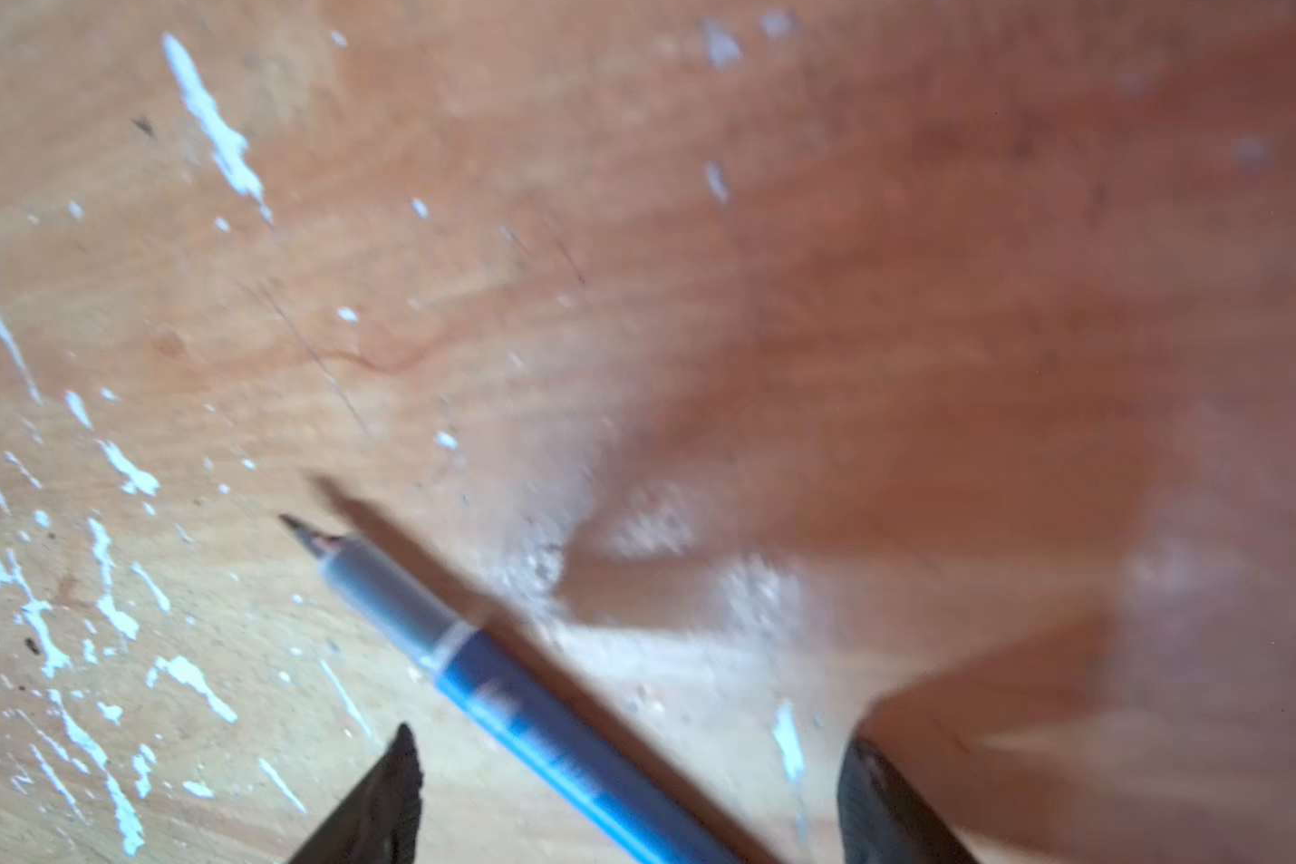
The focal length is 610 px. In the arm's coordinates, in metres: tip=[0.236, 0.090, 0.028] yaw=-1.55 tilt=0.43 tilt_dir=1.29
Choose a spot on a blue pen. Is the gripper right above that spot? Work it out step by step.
Blue pen: pixel (547, 739)
Spot straight below the gripper: (658, 703)
Gap right in the image: about -0.018 m
Gap up in the image: about -0.008 m
Image right, in the arm's axes = (cos(yaw), sin(yaw)) = (cos(-1.55), sin(-1.55)) = (0.021, -1.000)
Image up, in the arm's axes = (-sin(yaw), cos(yaw)) = (1.000, 0.021)
Move = gap right * image right + gap up * image up = -0.018 * (0.021, -1.000) + (-0.008) * (1.000, 0.021) = (-0.008, 0.018) m
New position = tip + move = (0.236, 0.090) + (-0.008, 0.018) = (0.228, 0.108) m
Distance to move = sqrt((-0.008)^2 + 0.018^2) = 0.01970 m
Lined up (within 0.02 m)? 0.01970 < 0.02, so yes
